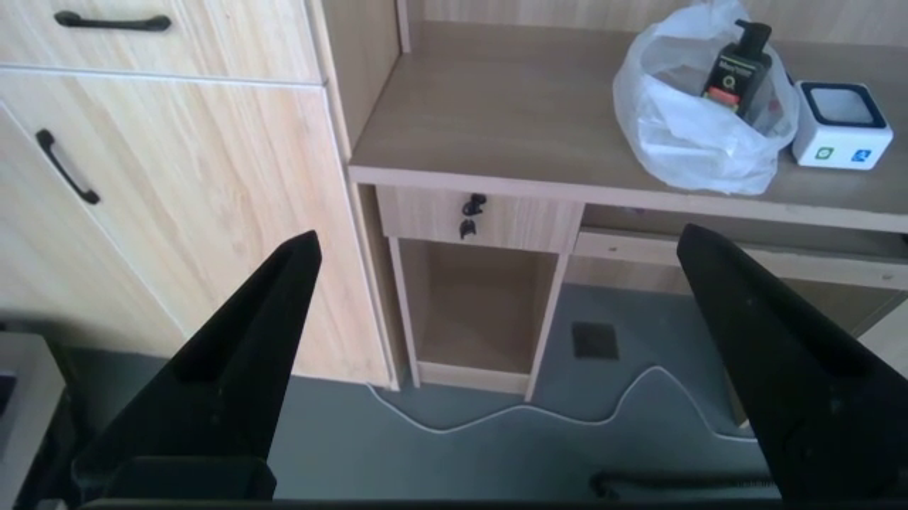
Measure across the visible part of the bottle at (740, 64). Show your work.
Actual span: about 6.8 cm
Endpoints: (719, 53), (764, 76)
Span in the image = sqrt((764 - 719)^2 + (76 - 53)^2) = 51 px
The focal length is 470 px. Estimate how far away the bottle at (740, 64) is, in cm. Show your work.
Depth = focal length * actual span / span in the image = 470 * 6.8 / 51 = 62.7 cm
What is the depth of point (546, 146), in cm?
65.2
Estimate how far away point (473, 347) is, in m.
1.072
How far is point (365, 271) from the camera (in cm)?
77.3
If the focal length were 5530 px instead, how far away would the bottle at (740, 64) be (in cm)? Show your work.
Depth = focal length * actual span / span in the image = 5530 * 6.8 / 51 = 737.3 cm
